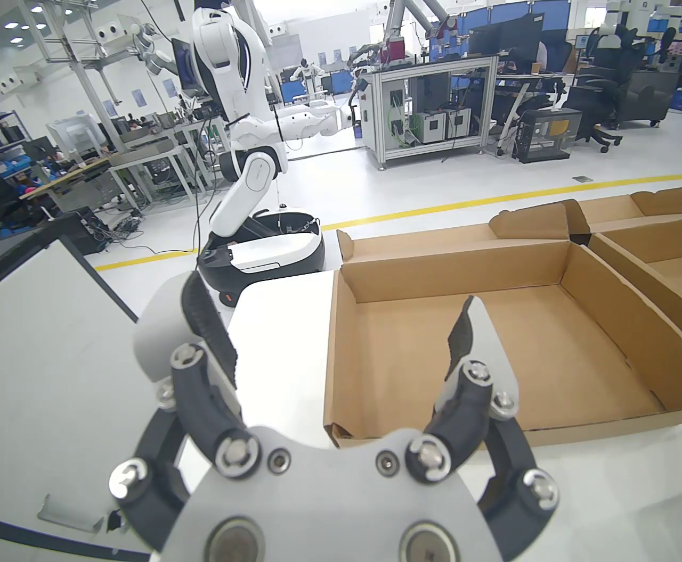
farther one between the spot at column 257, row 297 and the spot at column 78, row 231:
the spot at column 78, row 231
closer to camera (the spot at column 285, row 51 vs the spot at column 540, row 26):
the spot at column 540, row 26
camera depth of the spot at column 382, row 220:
2.08 m
